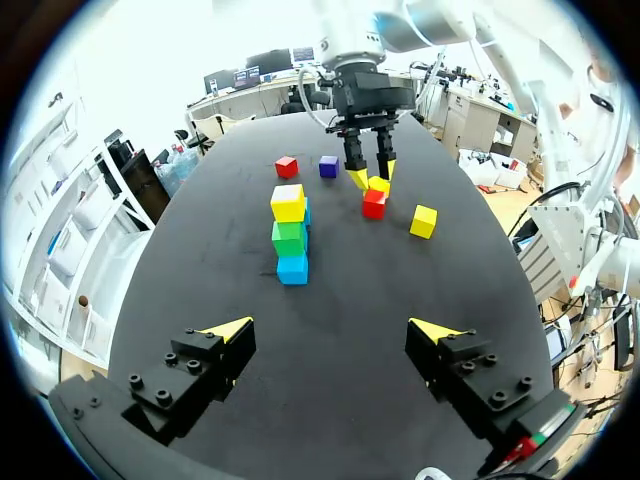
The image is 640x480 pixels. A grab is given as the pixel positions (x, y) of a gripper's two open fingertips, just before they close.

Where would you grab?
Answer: [[405, 220], [438, 231]]

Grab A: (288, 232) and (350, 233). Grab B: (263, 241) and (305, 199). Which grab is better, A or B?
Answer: B

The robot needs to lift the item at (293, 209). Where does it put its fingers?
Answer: [[262, 223], [318, 223]]

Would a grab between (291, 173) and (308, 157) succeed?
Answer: No

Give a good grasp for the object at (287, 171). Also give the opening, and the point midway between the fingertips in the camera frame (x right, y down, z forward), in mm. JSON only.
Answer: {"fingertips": [[281, 180], [301, 164]], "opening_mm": 64, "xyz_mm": [-74, -141, 388]}

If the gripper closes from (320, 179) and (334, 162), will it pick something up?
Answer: Yes

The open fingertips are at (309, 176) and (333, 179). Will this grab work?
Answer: No

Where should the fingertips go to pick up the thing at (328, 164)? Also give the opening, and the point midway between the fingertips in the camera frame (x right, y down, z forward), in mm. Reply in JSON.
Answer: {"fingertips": [[316, 169], [343, 171]], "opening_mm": 53, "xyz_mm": [0, -139, 381]}

